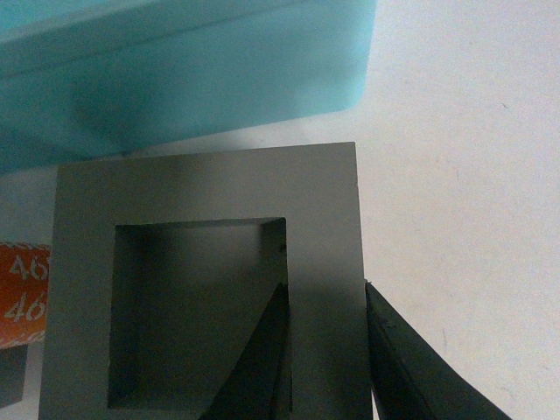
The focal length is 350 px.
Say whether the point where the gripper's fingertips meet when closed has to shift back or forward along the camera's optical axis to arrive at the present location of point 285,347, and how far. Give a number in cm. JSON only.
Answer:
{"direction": "back", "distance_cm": 1.8}

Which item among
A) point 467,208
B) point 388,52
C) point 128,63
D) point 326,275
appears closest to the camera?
point 326,275

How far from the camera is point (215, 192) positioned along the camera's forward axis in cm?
9.6

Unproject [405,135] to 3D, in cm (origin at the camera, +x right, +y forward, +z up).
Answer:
(6.4, 17.7, 4.0)

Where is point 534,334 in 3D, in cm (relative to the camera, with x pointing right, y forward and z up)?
(11.1, 15.1, -5.3)

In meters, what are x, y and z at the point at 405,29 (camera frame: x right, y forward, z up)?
(0.067, 0.185, 0.099)

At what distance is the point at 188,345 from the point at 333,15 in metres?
0.11

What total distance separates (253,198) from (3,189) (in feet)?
0.73

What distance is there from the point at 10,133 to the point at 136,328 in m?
0.13

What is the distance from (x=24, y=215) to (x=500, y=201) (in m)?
0.27

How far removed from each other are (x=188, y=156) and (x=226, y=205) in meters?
0.02

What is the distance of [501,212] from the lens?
16.1 centimetres

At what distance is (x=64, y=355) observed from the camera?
0.307 feet

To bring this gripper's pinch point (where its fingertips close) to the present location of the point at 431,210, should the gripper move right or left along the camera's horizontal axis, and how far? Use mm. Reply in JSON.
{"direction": "right", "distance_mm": 65}

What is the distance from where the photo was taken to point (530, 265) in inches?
6.12

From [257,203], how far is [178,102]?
88mm

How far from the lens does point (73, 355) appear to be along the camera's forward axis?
0.09 meters

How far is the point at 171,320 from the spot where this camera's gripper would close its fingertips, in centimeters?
4.3

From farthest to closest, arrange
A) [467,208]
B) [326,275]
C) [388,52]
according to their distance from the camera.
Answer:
[388,52] → [467,208] → [326,275]

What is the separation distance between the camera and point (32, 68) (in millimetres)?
119

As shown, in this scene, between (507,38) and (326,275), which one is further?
(507,38)

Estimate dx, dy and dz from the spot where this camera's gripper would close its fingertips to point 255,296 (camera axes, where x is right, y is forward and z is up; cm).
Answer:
(-1.5, 0.5, -0.2)

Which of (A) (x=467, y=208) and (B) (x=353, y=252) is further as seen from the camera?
(A) (x=467, y=208)

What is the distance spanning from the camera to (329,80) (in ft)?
0.50

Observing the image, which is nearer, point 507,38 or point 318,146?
point 318,146

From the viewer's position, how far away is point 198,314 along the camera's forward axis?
0.350 ft

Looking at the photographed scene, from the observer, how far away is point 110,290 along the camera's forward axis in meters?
0.10
